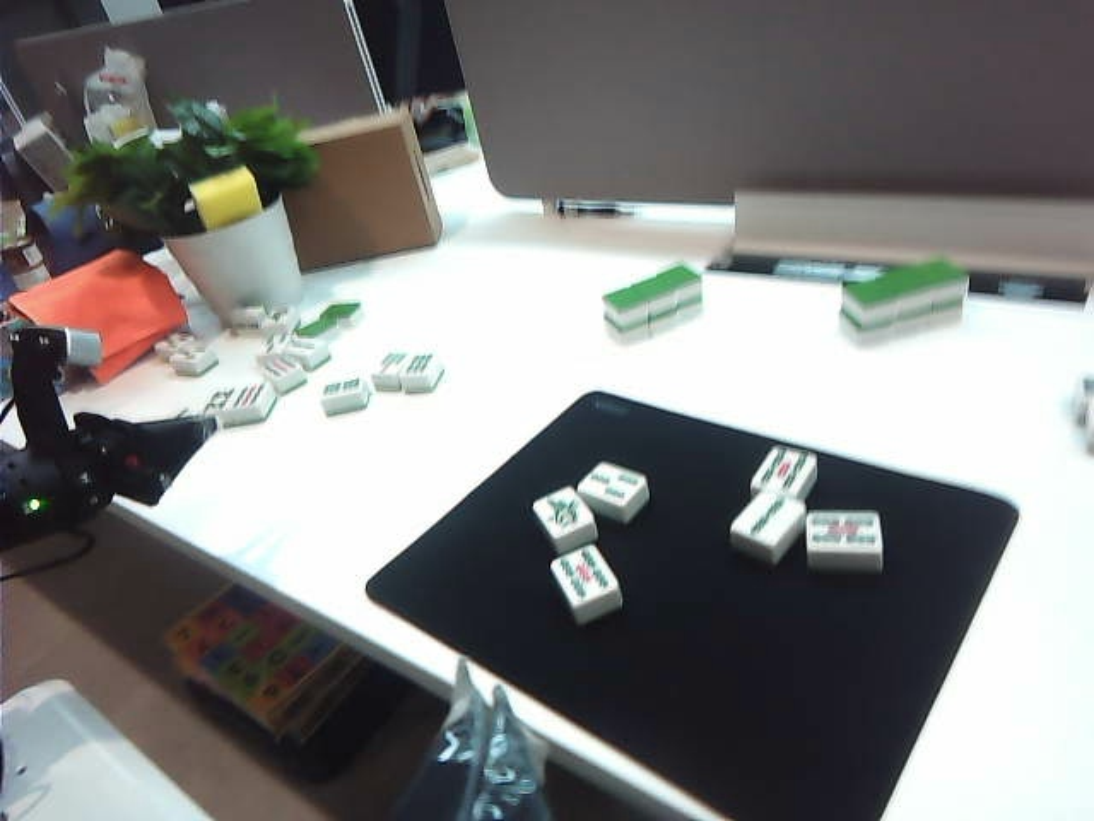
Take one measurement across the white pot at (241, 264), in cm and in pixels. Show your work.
Real span ≈ 13.0 cm
Opposite edges: (195, 283), (293, 248)
Apparent span = √((293 − 195)² + (283 − 248)²) = 104 px
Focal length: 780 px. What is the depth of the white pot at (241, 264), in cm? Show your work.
Distance = focal length × real span / apparent span = 780 × 13.0 / 104 = 97.5 cm
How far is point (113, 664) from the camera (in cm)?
161.8
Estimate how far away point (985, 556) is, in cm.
48.4
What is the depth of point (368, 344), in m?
0.917
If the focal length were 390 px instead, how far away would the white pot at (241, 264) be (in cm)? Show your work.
Distance = focal length × real span / apparent span = 390 × 13.0 / 104 = 48.8 cm
